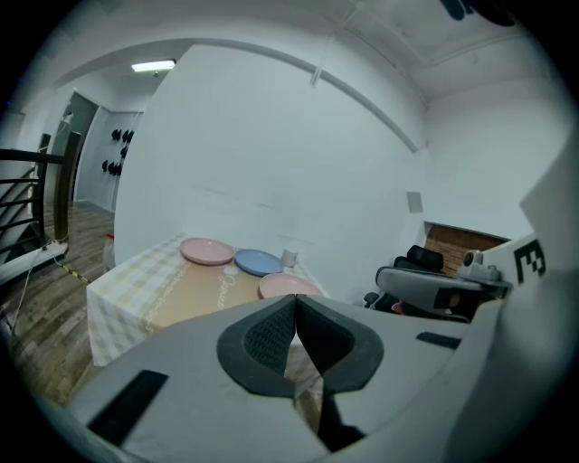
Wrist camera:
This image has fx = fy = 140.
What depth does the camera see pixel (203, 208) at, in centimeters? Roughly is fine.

69 cm

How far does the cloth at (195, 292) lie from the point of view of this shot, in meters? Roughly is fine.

0.33 m

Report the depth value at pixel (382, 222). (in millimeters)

1078 mm

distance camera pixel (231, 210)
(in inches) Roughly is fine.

29 in

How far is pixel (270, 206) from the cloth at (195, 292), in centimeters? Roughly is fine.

59 cm

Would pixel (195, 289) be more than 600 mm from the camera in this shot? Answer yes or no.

no

